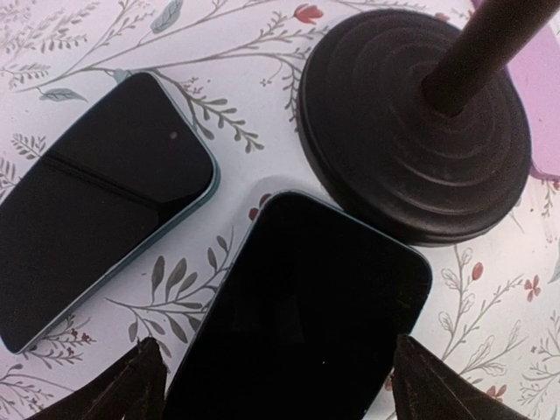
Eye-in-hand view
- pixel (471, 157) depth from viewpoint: 98 mm.
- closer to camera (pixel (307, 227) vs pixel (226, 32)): Pixel (307, 227).
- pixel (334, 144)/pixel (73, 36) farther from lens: Pixel (73, 36).
